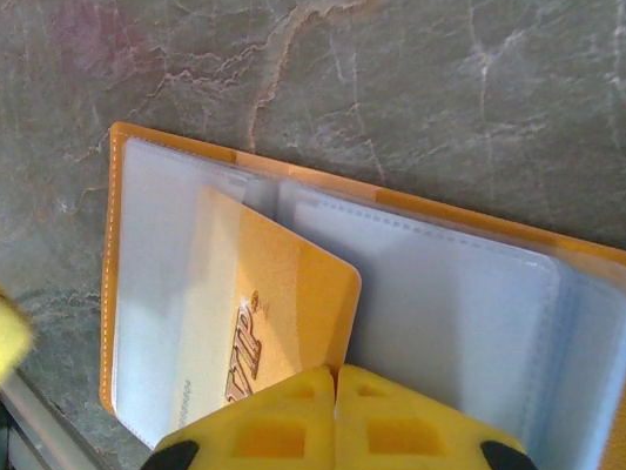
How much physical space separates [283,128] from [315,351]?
5.2 cm

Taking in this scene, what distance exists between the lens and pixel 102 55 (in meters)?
0.16

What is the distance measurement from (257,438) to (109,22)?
14.9 centimetres

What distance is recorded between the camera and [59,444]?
222mm

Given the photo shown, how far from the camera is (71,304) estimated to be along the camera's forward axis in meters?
0.20

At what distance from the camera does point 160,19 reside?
13.9cm

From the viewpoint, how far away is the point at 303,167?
10.6cm

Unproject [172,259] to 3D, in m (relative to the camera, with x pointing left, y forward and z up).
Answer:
(0.039, 0.130, -0.007)

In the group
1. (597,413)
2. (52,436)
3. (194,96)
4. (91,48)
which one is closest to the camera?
(597,413)

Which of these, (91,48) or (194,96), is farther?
(91,48)

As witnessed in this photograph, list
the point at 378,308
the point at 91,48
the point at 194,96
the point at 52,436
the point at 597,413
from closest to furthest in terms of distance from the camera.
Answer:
1. the point at 597,413
2. the point at 378,308
3. the point at 194,96
4. the point at 91,48
5. the point at 52,436

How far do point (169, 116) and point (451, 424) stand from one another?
116mm

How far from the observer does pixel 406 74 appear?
88mm

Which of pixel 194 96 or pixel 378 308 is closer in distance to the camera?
pixel 378 308

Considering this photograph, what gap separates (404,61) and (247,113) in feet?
0.15

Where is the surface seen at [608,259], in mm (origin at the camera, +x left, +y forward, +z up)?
(-45, 67, -4)

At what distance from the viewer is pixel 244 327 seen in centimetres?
11.0

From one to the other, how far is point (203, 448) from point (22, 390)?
0.23 metres

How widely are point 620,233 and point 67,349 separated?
21.2 cm

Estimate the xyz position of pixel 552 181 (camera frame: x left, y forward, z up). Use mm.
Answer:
(-39, 73, 9)

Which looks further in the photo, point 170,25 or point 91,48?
point 91,48

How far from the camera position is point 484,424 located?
0.07 meters

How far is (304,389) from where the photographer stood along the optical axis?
0.267 feet
